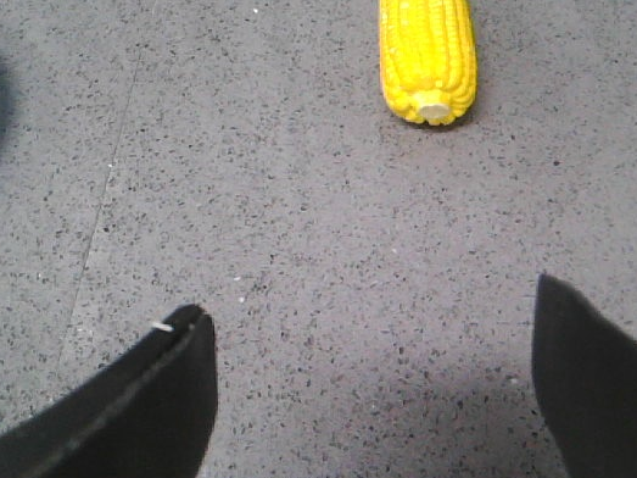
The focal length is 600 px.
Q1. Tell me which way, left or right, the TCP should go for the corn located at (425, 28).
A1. Pretty sure it's right.

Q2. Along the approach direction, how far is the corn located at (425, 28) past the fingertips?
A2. 8.8 inches more.

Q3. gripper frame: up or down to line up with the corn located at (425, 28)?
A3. It's up.

